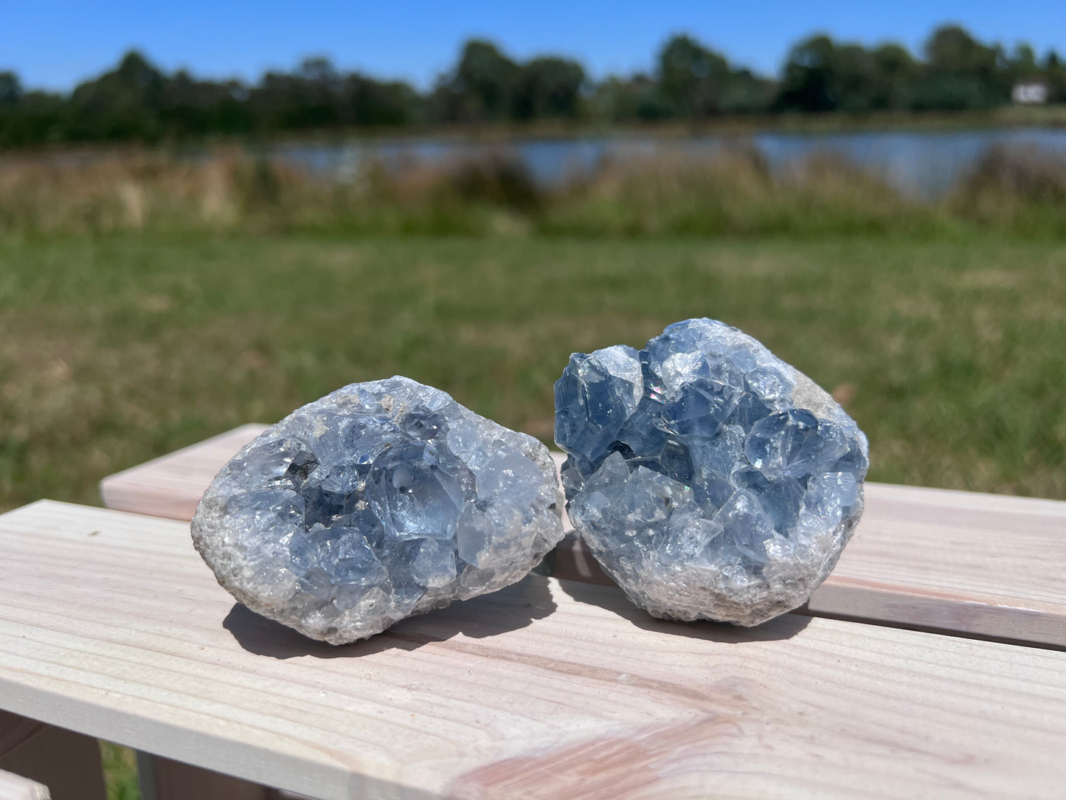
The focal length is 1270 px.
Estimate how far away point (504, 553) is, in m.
0.349
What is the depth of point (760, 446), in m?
0.350
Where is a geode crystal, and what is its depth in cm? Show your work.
Position in the image: (378, 511)
Edge pixels: (195, 540), (553, 483)
Apparent size = sqrt((553 - 195)^2 + (540 - 483)^2) = 363 px
Real size ≈ 10.0 cm
Distance from the camera = focal length * real size / apparent size = 1270 * 10.0 / 363 = 35.0 cm
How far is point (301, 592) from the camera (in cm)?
33.5
